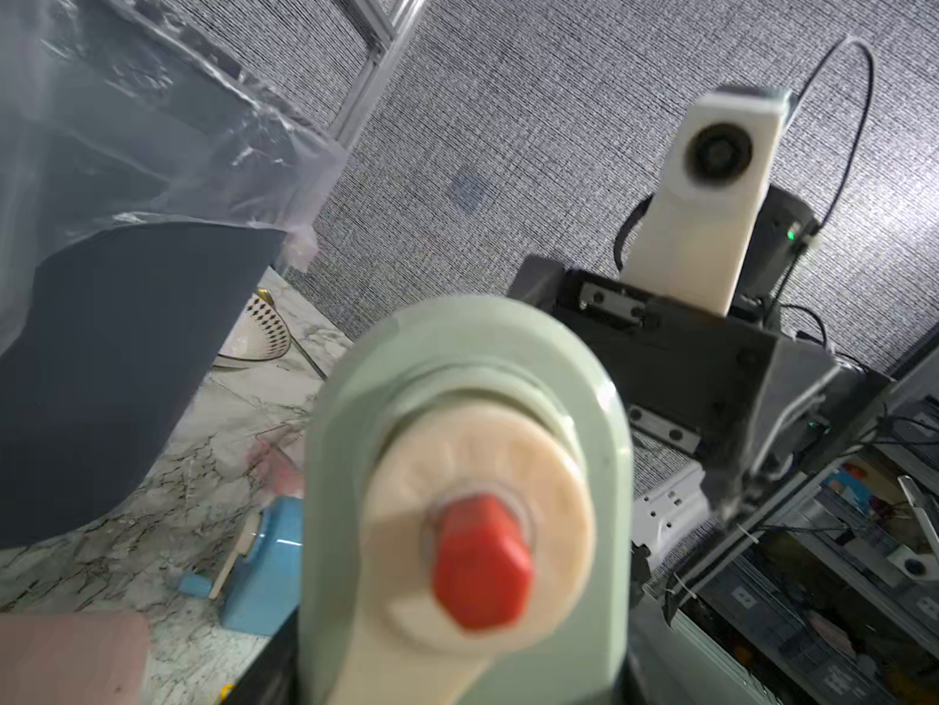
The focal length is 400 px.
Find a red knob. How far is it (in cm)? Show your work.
Position in the image: (478, 580)
Edges: (434, 562), (533, 562)
Apparent size = 533 - 434 = 99 px
Physical size: about 1.3 cm
Depth = focal length * physical size / apparent size = 400 * 1.3 / 99 = 5.3 cm
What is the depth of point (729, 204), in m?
0.155
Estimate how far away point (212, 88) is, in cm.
14.6
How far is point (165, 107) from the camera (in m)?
0.141
